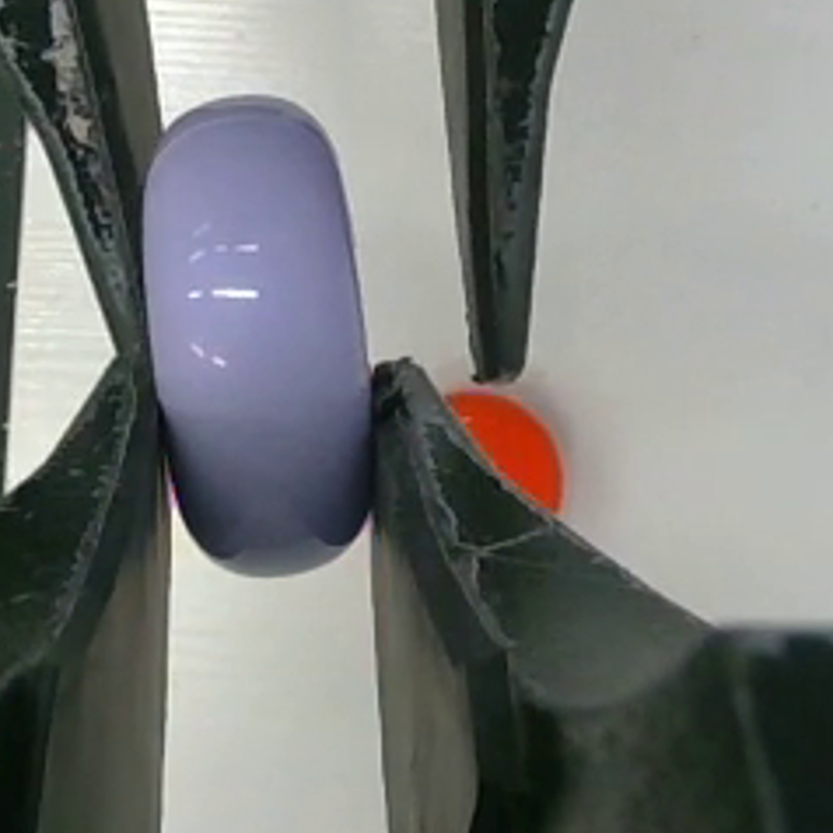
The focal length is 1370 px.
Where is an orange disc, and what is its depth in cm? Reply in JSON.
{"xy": [495, 411], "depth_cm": 37.1}
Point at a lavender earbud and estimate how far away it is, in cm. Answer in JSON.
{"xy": [246, 225], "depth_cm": 12.9}
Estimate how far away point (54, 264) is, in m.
0.397
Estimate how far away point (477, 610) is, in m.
0.081
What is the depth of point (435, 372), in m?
0.388
